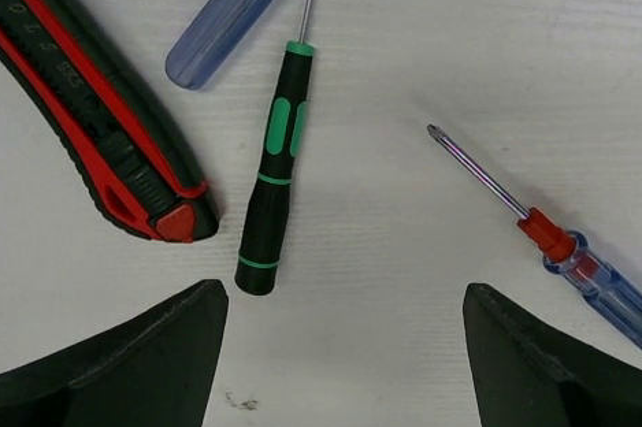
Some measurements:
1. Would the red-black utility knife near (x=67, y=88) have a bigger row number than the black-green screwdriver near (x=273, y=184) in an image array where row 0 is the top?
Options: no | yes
no
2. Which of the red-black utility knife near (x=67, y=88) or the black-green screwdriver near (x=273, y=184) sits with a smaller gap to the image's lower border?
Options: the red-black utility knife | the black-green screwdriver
the black-green screwdriver
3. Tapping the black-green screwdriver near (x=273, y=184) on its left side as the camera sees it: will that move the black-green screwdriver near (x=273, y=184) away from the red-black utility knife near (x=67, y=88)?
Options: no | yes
yes
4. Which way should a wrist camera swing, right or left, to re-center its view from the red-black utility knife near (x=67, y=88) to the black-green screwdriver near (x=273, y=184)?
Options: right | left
right
